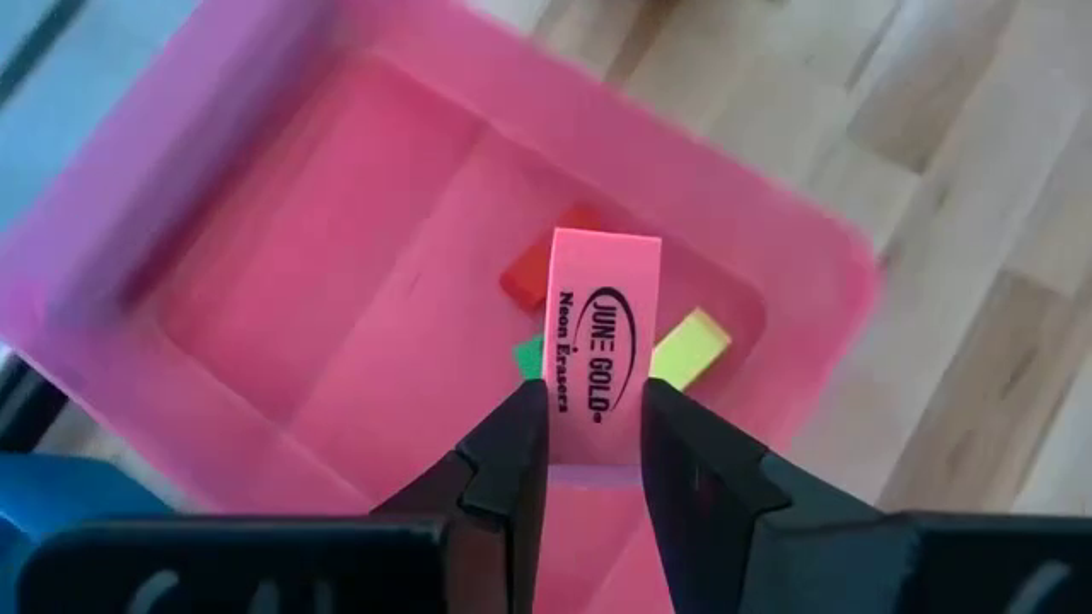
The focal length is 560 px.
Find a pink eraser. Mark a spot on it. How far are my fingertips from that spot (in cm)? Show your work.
Where the fingertips would meet: at (600, 408), depth ≈ 11.0 cm
Pink eraser: at (604, 265), depth ≈ 10.3 cm
Forward = object depth − fingertip depth = 10.3 − 11.0 = -0.7 cm
Right of the fingertips ≈ 0.0 cm
Down from the fingertips ≈ -2.8 cm
Total distance = √(forward² + right² + down²) = √((-0.7)² + 0.0² + (-2.8)²) = 2.9 cm
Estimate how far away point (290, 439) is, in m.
0.239
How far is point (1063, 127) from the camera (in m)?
0.240
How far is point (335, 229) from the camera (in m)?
0.254
